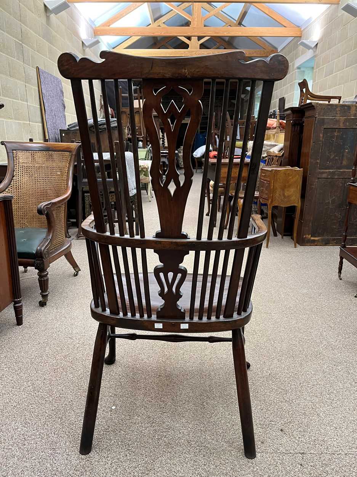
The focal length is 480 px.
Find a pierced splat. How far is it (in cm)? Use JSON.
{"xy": [173, 181], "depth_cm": 124.3}
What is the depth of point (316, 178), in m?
3.721
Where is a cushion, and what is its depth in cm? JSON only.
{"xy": [28, 241], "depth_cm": 261.9}
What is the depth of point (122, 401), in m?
1.776
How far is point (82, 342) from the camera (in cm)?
218.9
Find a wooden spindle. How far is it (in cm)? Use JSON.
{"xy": [202, 200], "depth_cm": 126.9}
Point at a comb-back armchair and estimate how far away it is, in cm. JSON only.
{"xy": [172, 279], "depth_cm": 137.3}
